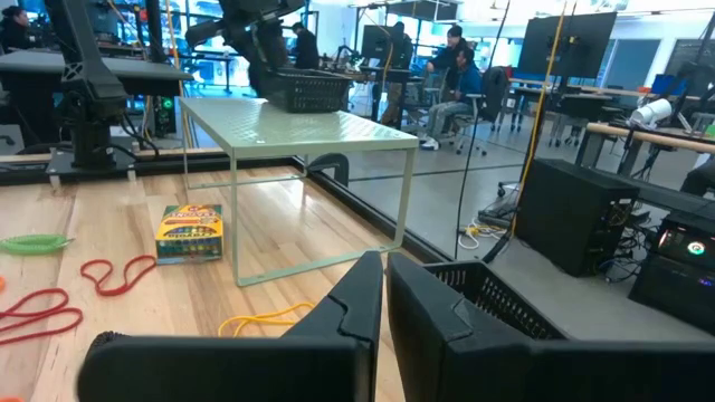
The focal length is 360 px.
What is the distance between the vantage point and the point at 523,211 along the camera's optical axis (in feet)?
7.854

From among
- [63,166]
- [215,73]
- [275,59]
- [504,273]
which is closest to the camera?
[275,59]

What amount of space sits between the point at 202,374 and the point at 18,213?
0.632 m

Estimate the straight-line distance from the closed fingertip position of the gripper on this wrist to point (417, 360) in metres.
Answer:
0.040

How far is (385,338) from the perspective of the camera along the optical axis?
33.8cm

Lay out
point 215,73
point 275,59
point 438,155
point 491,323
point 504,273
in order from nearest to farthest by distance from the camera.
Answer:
1. point 491,323
2. point 275,59
3. point 504,273
4. point 215,73
5. point 438,155

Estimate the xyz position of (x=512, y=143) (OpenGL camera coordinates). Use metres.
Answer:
(2.178, 0.851, -5.021)

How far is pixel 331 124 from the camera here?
19.19 inches

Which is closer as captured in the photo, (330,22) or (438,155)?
(330,22)

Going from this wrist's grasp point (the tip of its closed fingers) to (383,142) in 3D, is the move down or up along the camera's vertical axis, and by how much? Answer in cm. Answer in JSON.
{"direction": "up", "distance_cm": 9.1}

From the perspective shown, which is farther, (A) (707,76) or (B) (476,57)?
(B) (476,57)

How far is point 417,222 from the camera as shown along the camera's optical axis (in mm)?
2616

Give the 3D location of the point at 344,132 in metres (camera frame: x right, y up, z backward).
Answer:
(-0.013, 0.088, -0.440)

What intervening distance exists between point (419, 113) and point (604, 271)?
273.3cm

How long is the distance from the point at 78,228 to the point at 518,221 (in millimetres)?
2444

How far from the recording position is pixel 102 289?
0.360m

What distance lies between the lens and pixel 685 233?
1806mm

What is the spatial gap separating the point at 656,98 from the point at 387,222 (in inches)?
96.11

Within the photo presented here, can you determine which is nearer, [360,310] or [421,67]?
[360,310]

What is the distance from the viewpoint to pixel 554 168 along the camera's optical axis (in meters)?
2.171

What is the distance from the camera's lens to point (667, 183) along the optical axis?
258.6cm

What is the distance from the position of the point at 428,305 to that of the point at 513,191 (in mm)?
3429

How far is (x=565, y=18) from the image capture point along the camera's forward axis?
8.263 ft

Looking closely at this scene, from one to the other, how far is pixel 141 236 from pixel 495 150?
4890 mm

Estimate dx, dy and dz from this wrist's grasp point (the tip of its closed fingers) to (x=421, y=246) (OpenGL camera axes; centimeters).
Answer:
(7.7, -3.6, -37.0)

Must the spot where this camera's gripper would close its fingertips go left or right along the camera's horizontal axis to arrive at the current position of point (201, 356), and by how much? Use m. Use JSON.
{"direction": "left", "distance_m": 0.025}

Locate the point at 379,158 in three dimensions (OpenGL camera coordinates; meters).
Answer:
(0.280, 0.545, -4.241)
